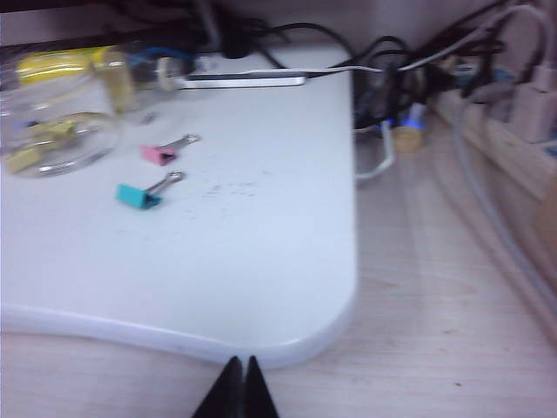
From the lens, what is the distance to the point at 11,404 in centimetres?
22.8

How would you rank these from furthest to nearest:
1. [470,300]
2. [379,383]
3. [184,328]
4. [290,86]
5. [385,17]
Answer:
[385,17] > [290,86] > [470,300] > [379,383] > [184,328]

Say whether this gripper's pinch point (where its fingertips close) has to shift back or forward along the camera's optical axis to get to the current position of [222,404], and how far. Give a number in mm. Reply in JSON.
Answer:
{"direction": "back", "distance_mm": 17}

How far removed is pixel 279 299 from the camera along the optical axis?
7.86 inches

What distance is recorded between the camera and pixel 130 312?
0.661 ft

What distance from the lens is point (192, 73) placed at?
47.8 centimetres

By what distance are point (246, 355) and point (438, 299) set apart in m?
0.143

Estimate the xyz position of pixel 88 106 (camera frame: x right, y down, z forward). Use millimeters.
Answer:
(-167, -87, 341)

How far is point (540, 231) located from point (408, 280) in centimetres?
11.0

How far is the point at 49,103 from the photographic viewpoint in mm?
302

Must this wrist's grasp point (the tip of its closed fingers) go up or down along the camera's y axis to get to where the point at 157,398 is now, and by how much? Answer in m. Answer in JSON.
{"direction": "down", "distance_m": 0.070}

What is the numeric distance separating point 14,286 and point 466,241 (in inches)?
11.87

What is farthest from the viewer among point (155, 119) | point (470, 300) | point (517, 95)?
point (155, 119)

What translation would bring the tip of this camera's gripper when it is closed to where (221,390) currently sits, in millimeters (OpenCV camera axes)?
(-4, 0, -14)

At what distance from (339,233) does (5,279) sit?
195 millimetres

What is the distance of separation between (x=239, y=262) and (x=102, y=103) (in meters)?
0.223

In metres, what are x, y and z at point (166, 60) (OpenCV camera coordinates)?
(-0.116, -0.145, 0.393)

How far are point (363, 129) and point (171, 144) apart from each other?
0.614 ft

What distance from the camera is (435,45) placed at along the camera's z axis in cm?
51.3

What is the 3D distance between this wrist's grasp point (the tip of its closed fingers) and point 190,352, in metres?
0.109

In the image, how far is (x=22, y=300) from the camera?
8.44 inches

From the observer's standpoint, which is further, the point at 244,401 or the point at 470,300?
the point at 470,300

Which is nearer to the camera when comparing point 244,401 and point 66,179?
point 244,401

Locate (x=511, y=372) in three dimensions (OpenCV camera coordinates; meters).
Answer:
(0.125, 0.090, 0.218)

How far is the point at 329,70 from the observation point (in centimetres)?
43.8

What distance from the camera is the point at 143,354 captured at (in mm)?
246

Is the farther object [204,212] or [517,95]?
[517,95]
